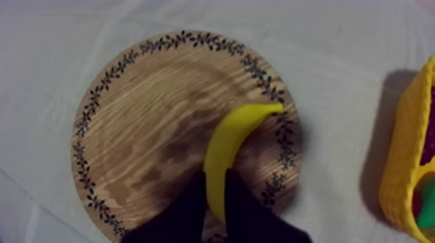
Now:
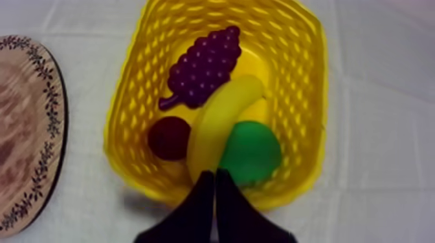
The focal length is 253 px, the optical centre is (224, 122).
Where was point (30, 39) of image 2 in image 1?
[243, 46]
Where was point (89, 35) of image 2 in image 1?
[316, 61]
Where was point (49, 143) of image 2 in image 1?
[280, 174]
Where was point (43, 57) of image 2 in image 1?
[267, 73]
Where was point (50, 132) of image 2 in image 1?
[282, 163]
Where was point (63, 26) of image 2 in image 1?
[281, 41]
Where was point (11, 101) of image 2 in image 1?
[217, 113]
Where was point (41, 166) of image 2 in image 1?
[265, 198]
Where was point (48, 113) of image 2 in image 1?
[279, 140]
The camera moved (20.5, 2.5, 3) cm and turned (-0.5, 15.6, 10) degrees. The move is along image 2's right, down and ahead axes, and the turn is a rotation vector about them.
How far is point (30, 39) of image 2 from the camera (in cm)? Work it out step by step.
Match in image 1: (243, 46)
Lens distortion: too large to triangulate
Estimated depth ≈ 26.9 cm
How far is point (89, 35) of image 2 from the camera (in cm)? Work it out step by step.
Match in image 1: (316, 61)
Lens distortion: too large to triangulate
Estimated depth ≈ 29.5 cm
